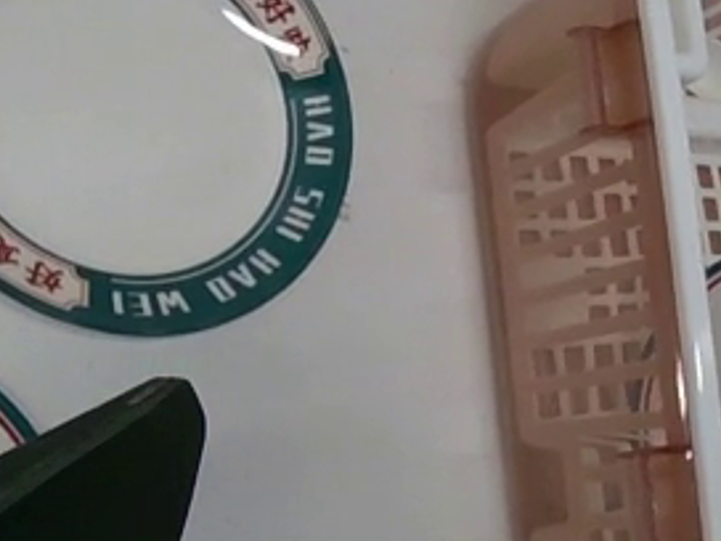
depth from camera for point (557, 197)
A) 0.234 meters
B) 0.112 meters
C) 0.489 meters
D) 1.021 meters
C)
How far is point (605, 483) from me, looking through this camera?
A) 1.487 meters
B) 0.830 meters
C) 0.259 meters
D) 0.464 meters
D)
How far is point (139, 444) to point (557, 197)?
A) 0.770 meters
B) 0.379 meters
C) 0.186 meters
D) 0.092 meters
B)
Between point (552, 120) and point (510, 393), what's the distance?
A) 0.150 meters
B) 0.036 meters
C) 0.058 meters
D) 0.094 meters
A)
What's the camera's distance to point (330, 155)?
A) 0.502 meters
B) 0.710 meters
A)
